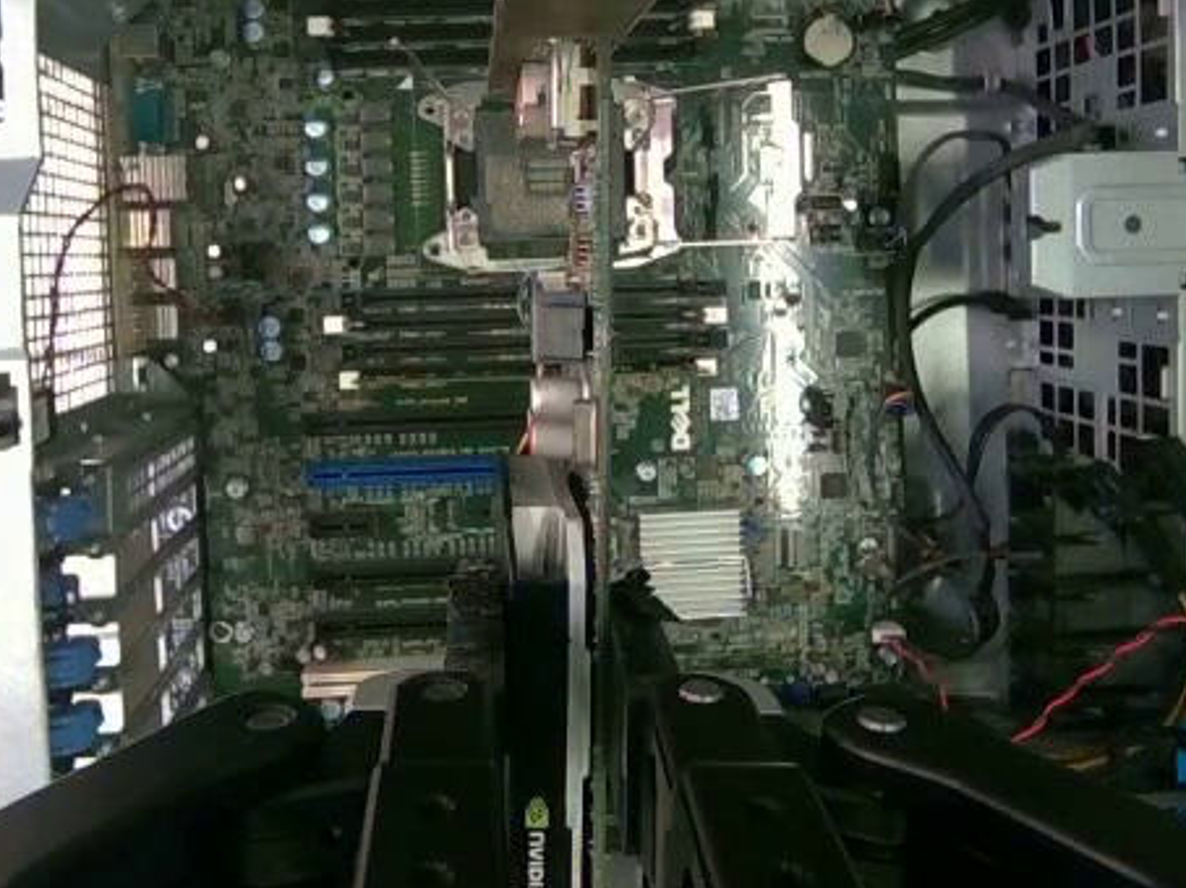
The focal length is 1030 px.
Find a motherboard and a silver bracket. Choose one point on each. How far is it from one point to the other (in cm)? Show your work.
Motherboard: at (338, 312), depth ≈ 40.6 cm
Silver bracket: at (1132, 223), depth ≈ 34.2 cm
Offset in the image plane ≈ 27.8 cm
Depth offset = 40.6 - 34.2 = 6.4 cm
Total distance = √(offset in the image plane² + depth offset²) = √(27.8² + 6.4²) = 28.5 cm
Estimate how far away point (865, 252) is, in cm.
42.0
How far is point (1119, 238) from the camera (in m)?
0.34
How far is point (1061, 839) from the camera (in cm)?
8.1
